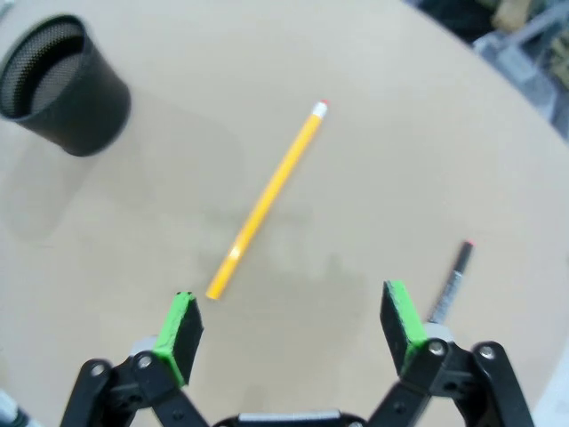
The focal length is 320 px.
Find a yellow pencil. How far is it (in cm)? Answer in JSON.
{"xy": [255, 218], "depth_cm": 25.0}
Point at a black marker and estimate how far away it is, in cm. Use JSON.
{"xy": [449, 288], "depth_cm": 26.7}
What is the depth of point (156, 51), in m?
0.248
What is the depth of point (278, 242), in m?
0.252
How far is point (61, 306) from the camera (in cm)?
22.5
